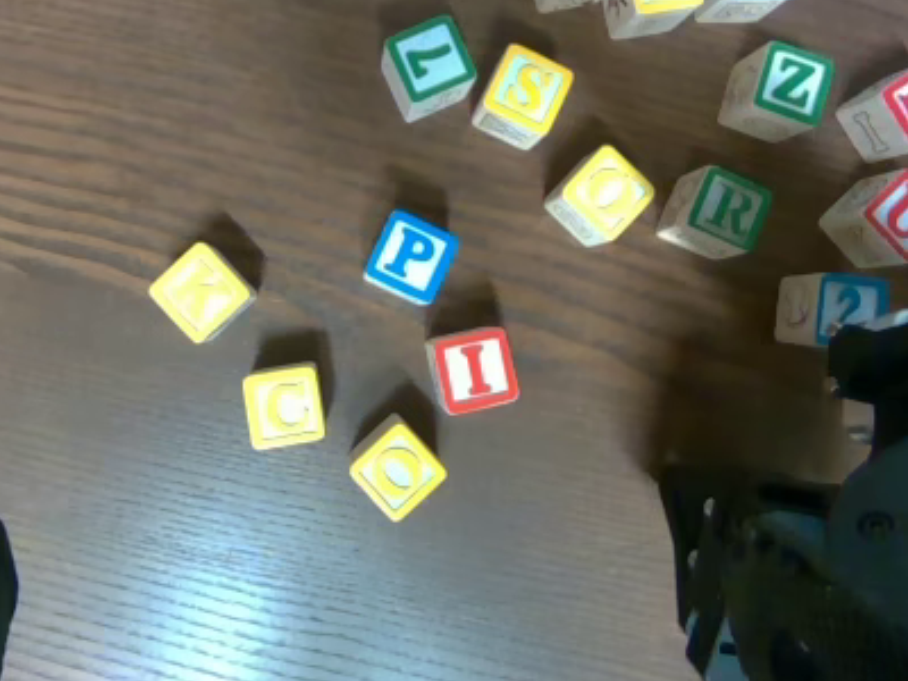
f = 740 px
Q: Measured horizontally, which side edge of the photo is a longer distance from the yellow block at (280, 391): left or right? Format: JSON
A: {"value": "right"}
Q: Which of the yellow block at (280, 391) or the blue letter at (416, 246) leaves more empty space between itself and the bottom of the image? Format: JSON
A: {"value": "the blue letter"}
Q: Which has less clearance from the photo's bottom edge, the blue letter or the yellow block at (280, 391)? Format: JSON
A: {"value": "the yellow block"}
